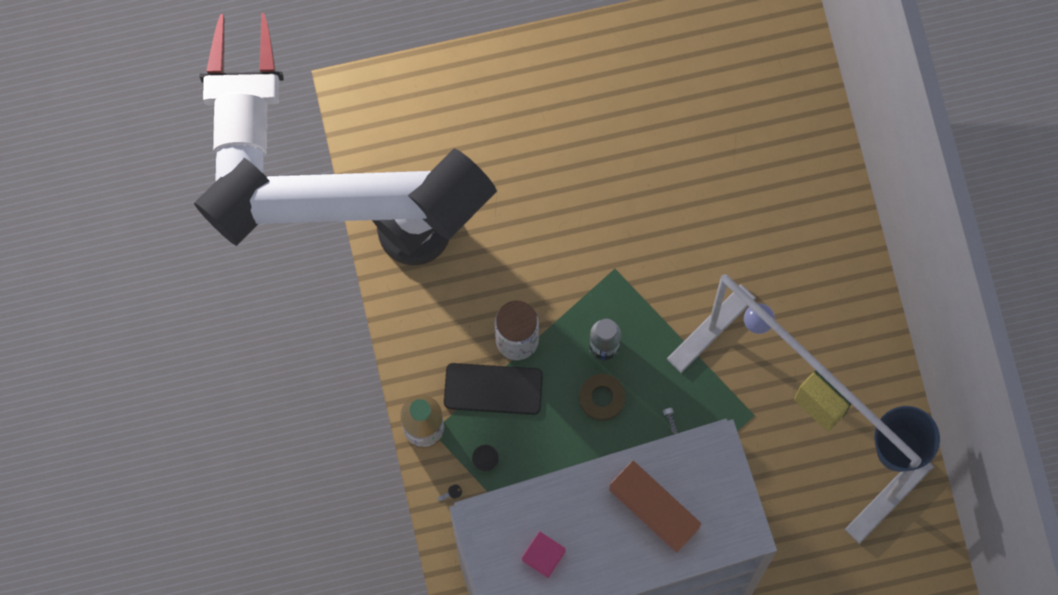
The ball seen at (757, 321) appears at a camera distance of 4.08 m.
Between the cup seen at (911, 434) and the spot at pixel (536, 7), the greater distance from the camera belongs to the spot at pixel (536, 7).
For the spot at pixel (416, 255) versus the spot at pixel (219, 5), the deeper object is the spot at pixel (219, 5).
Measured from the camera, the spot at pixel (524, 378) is 4.37 m away.
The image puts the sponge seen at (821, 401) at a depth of 4.05 m.
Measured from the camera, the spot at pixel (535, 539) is 3.70 m away.
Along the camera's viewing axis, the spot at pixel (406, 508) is 5.27 m out.
